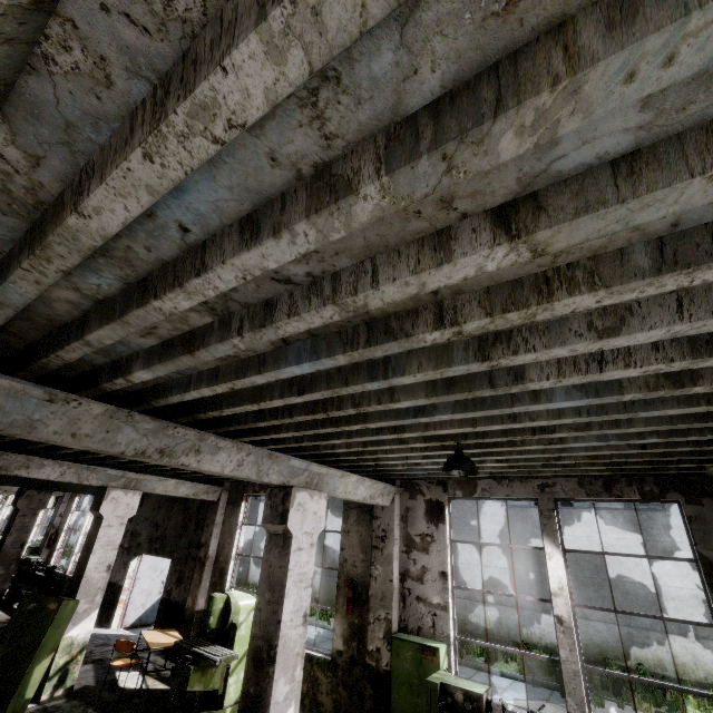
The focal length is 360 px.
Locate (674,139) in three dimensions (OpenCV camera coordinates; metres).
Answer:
(1.07, -0.73, 1.20)

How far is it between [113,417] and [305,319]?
267 cm

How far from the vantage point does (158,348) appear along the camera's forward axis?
9.55ft

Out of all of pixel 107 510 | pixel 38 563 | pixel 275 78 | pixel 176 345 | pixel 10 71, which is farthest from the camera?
pixel 38 563

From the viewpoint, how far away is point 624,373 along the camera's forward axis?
2.46 meters

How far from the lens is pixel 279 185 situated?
4.88 feet

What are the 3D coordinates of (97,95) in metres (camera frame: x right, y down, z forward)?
(-0.88, -0.89, 1.22)

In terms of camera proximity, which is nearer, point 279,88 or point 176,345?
point 279,88

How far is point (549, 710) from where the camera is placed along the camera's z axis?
8531mm

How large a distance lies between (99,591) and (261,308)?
31.0ft

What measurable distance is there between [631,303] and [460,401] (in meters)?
1.73

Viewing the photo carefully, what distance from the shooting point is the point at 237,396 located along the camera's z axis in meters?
3.83

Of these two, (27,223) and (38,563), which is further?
(38,563)

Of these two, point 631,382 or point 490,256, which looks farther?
point 631,382

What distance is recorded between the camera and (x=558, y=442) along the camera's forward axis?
428 centimetres

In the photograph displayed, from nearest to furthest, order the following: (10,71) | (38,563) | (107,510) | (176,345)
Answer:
(10,71), (176,345), (107,510), (38,563)

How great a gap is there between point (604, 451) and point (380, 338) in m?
3.83

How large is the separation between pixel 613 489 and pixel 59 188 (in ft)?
24.9

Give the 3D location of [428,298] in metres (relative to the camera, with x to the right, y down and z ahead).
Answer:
(0.43, -0.35, 2.12)

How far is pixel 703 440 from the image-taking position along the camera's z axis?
13.0ft

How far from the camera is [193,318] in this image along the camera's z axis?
8.26 ft

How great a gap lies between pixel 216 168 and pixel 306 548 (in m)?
5.28

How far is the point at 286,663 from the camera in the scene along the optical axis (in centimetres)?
461
